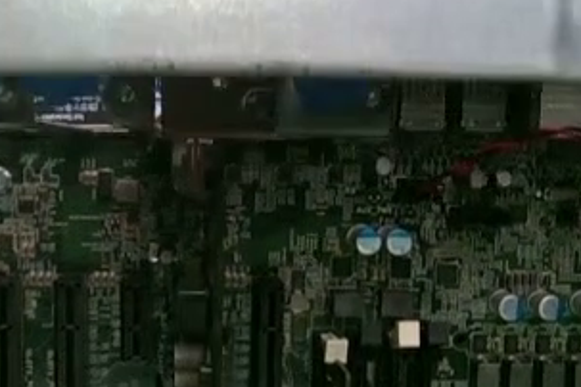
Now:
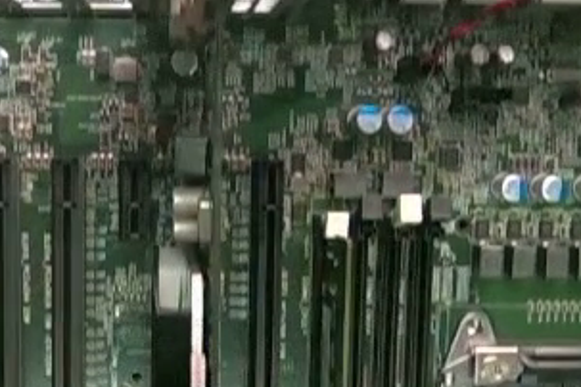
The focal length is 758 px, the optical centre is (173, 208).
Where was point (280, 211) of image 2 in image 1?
[281, 330]
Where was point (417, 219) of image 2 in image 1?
[415, 343]
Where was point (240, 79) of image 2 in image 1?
[241, 199]
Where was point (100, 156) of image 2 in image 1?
[102, 274]
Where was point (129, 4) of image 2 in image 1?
[130, 129]
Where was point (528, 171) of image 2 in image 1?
[525, 287]
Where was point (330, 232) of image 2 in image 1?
[330, 358]
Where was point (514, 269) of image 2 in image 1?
[511, 384]
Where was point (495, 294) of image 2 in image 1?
out of view
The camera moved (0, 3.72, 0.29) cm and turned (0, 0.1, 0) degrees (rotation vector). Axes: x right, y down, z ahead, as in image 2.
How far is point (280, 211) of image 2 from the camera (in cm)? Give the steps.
Same point in image 1: (281, 330)
Lens distortion: small
Corrected for the turn = (281, 330) rotated by (0, -0.1, 0) degrees = (280, 330)
Disparity in y = 330 - 211 = 119 px
Pixels from centre = 330 - 208 = 122 px
Depth = (focal length × move down - pixels from centre × move ahead) / disparity = (758 × 3.72 - 122 × 0.29) / 119 = (2819.76 - 35.38) / 119 = 2784.38 / 119 = 23.4 cm
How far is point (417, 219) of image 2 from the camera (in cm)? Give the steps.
Same point in image 1: (415, 343)
Lens distortion: small
Corrected for the turn = (415, 343) rotated by (0, -0.1, 0) degrees = (414, 343)
Disparity in y = 343 - 219 = 124 px
Pixels from centre = 343 - 208 = 135 px
Depth = (focal length × move down - pixels from centre × move ahead) / disparity = (758 × 3.72 - 135 × 0.29) / 124 = (2819.76 - 39.15) / 124 = 2780.61 / 124 = 22.4 cm
